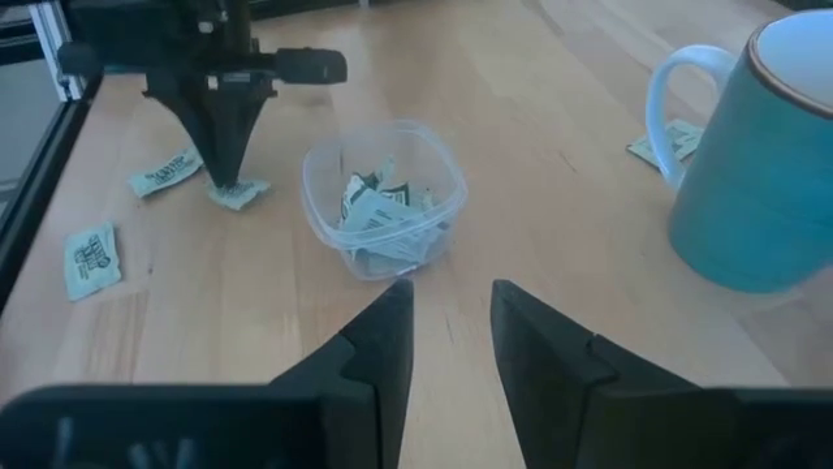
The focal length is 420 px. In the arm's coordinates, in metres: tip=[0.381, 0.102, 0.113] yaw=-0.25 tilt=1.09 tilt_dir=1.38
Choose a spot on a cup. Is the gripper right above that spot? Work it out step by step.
Cup: pixel (384, 196)
Where the gripper would land: (465, 441)
Offset right in the picture ≈ -0.036 m
Offset up in the picture ≈ 0.115 m
Picture right, in the arm's axes = (cos(yaw), sin(yaw)) = (cos(-0.25), sin(-0.25)) = (0.969, -0.247)
Picture up, in the arm's axes = (-sin(yaw), cos(yaw)) = (0.247, 0.969)
Move = offset right · picture right + offset up · picture up = -0.036 · (0.969, -0.247) + 0.115 · (0.247, 0.969) = (-0.006, 0.120) m
Target = tip + move = (0.381, 0.102) + (-0.006, 0.120) = (0.375, 0.222) m
Distance to move = √((-0.006)² + 0.120²) = 0.120 m
Lined up (within 0.02 m)? 0.120 ≥ 0.02, so no
